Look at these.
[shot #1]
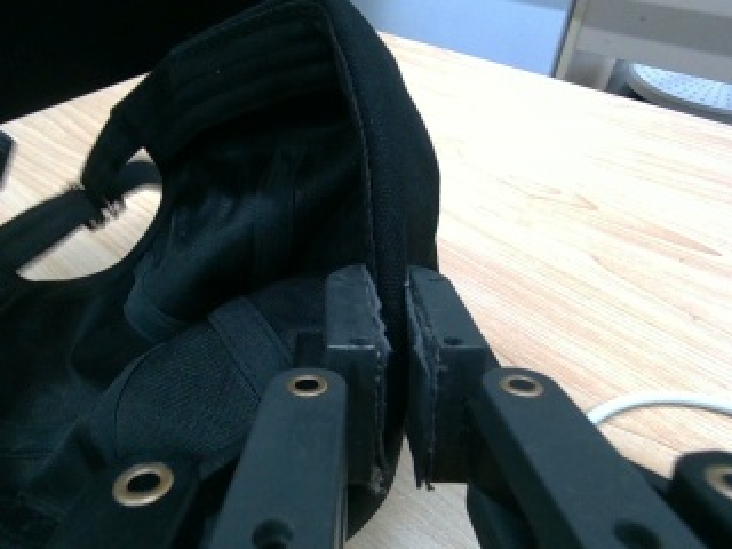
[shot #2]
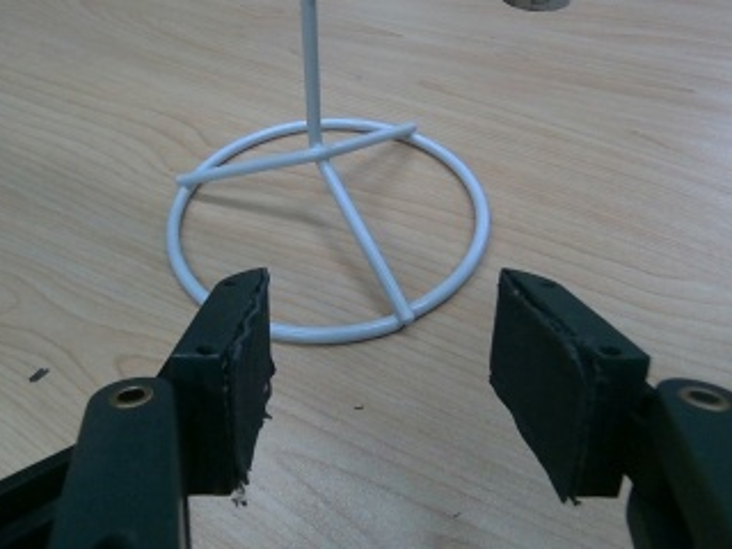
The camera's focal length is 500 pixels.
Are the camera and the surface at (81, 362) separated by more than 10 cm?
Yes.
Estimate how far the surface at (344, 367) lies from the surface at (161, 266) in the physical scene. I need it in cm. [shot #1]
13.5 cm.
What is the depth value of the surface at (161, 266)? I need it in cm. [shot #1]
18.8 cm.
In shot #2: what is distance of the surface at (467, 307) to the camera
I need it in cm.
18.2 cm.
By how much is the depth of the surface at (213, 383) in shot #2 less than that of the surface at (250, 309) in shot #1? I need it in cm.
7.0 cm.
